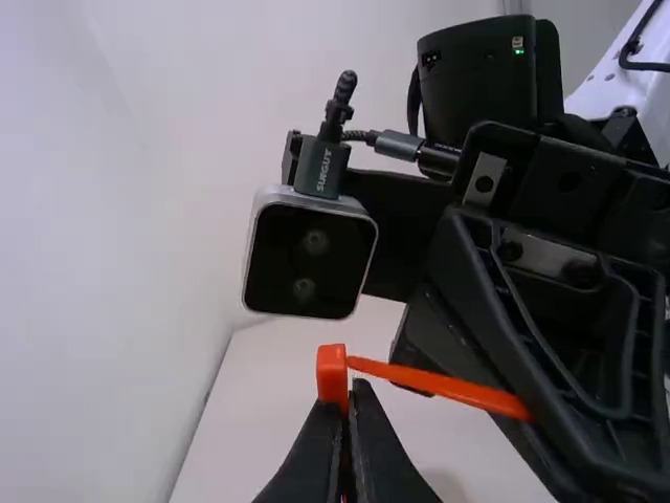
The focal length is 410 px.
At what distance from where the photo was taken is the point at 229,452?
630 millimetres

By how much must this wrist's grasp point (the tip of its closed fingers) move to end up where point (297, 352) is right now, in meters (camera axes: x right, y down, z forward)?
(-0.095, 0.165, 0.743)

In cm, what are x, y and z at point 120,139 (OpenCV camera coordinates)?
(-43.2, -22.3, 78.4)

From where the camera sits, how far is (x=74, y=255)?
0.567m

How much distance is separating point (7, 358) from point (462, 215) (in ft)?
1.660

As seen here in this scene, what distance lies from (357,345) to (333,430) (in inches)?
29.25

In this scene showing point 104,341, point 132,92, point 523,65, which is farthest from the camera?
point 132,92

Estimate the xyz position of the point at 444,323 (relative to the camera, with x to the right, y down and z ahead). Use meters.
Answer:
(0.029, 0.019, 0.117)

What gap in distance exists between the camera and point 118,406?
0.561m

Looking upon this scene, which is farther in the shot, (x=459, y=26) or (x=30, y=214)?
(x=30, y=214)

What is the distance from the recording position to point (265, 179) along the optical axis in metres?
0.899

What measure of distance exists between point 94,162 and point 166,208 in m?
0.218

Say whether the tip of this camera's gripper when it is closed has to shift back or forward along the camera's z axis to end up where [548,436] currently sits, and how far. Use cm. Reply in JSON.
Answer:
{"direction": "back", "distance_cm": 2.0}

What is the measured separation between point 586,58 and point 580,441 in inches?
38.25

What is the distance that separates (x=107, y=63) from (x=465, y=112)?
0.873m

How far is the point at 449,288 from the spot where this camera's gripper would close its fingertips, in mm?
45

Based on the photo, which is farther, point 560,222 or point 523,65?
point 523,65

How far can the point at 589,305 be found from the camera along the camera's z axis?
11.7 cm

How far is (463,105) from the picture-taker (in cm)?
19.5

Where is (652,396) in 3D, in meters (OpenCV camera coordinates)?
(0.062, 0.028, 0.081)

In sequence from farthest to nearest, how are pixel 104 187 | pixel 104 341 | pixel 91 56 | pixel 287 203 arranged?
1. pixel 91 56
2. pixel 104 187
3. pixel 104 341
4. pixel 287 203

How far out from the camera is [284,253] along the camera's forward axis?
0.138 meters

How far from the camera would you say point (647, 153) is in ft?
0.764

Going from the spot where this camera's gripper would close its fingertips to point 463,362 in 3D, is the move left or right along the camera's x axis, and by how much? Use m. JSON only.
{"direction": "right", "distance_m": 0.030}

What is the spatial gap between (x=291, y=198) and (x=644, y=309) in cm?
10.4

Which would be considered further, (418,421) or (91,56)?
(91,56)

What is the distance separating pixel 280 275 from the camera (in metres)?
0.140
